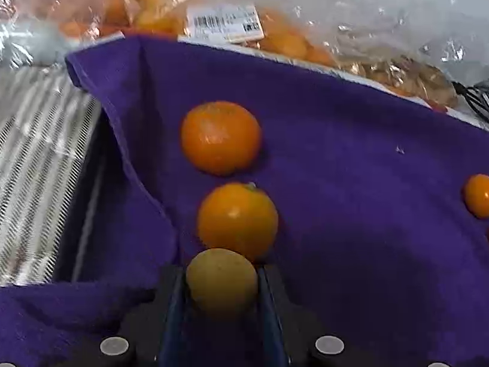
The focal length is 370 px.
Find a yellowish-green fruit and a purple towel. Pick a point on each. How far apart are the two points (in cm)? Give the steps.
Yellowish-green fruit: pixel (222, 282), depth: about 10.8 cm
Purple towel: pixel (369, 179), depth: about 22.2 cm
Difference across the image: about 10.0 cm
Depth difference = 22.2 - 10.8 = 11.4 cm
Distance = sqrt(difference across the image^2 + depth difference^2) = sqrt(10.0^2 + 11.4^2) = 15.2 cm
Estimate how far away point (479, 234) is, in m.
0.213
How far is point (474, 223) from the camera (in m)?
0.219
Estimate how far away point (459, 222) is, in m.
0.217
